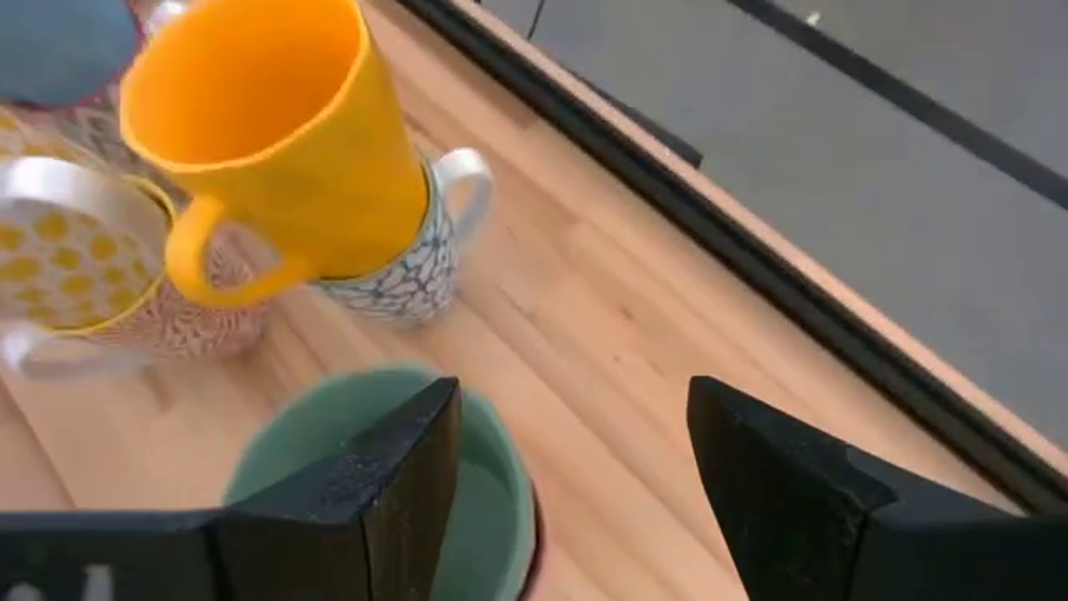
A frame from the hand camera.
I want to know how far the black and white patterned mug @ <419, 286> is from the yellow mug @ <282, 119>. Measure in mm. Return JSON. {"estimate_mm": 99}
